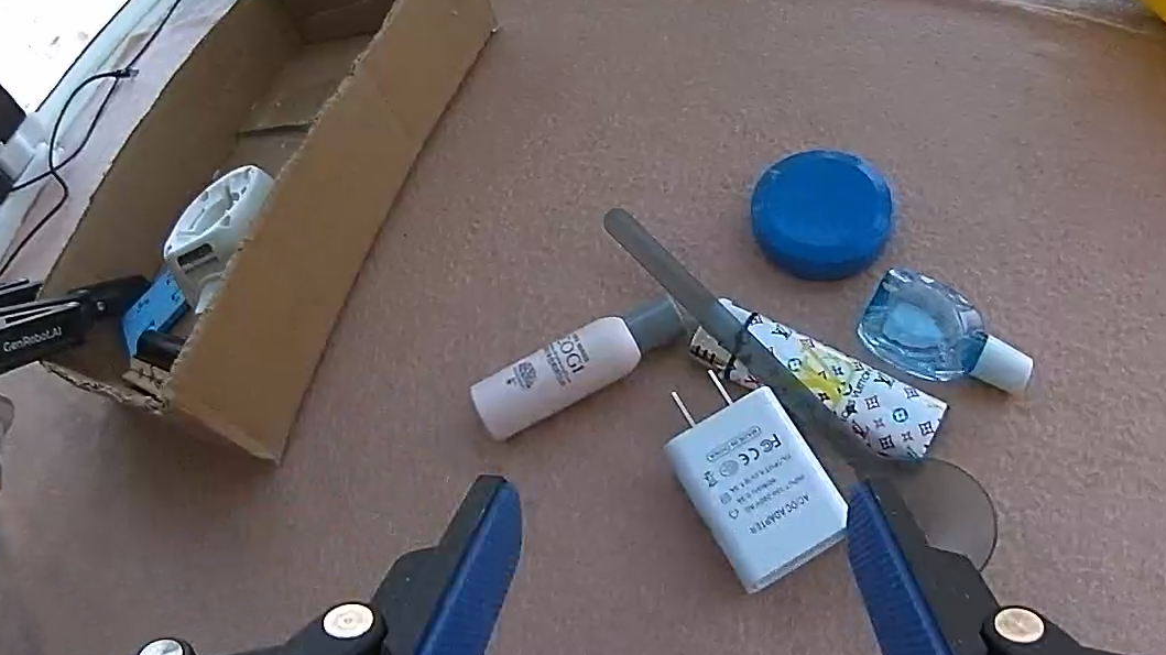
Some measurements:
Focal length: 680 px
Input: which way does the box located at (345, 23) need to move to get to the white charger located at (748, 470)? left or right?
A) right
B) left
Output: A
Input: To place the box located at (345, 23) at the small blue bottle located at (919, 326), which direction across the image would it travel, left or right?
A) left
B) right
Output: B
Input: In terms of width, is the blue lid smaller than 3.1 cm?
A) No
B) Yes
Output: A
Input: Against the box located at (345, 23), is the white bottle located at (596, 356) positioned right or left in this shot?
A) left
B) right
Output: B
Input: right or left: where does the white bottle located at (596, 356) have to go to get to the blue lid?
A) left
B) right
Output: B
